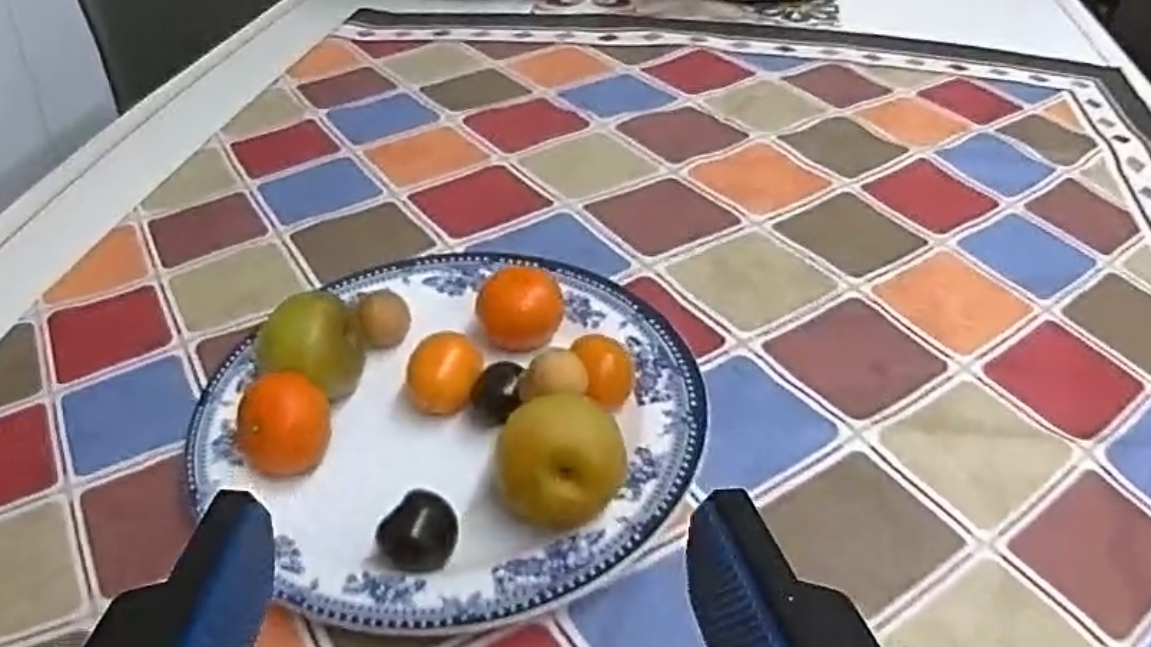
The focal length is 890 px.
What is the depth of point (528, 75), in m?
0.68
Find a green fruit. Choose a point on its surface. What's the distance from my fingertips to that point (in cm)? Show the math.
Where the fingertips would meet: at (487, 514), depth ≈ 12.9 cm
Green fruit: at (311, 334), depth ≈ 36.7 cm
Forward = object depth − fingertip depth = 36.7 − 12.9 = 23.8 cm
Right of the fingertips ≈ -7.2 cm
Down from the fingertips ≈ -1.0 cm
Straight-line distance = √(forward² + right² + down²) = √(23.8² + (-7.2)² + (-1.0)²) = 24.9 cm
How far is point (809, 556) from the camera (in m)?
0.30
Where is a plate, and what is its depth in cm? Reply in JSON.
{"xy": [510, 567], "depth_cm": 29.9}
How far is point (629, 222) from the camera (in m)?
0.49
